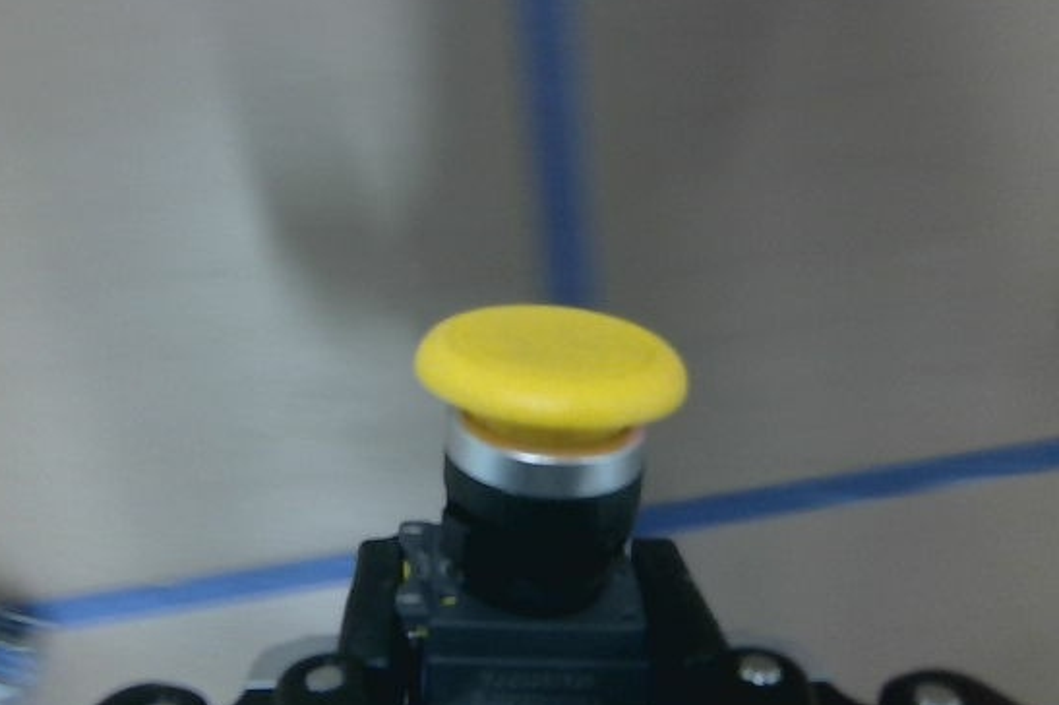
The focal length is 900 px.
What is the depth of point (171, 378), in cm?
22.1
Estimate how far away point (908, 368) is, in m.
0.222
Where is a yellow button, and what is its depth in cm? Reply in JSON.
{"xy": [558, 374], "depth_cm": 12.6}
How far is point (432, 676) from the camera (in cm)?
12.3
